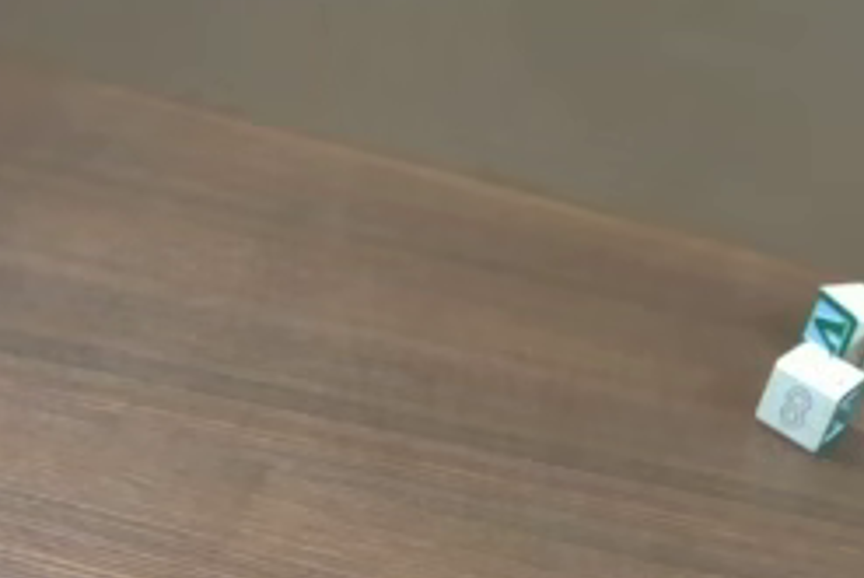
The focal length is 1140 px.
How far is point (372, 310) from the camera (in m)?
0.489
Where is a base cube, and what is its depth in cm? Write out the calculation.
Position in the image: (816, 383)
Edges: (786, 437), (833, 359)
Apparent size = sqrt((833 - 786)**2 + (437 - 359)**2) = 91 px
Physical size ~ 3.8 cm
Distance = focal length * physical size / apparent size = 1140 * 3.8 / 91 = 47.6 cm
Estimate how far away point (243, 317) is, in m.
0.460
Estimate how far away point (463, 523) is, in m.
0.381
